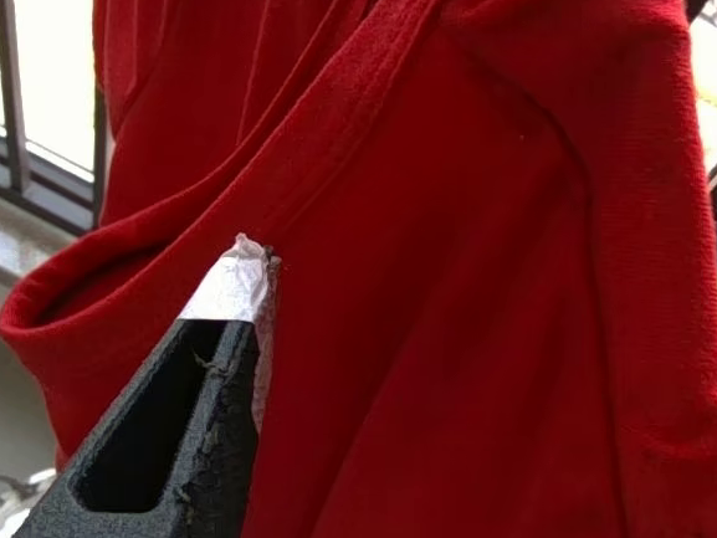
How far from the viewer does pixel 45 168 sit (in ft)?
3.80

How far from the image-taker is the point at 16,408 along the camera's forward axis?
4.420 ft

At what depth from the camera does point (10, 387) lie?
53.50 inches

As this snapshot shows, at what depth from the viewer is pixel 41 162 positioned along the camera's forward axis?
1160 mm
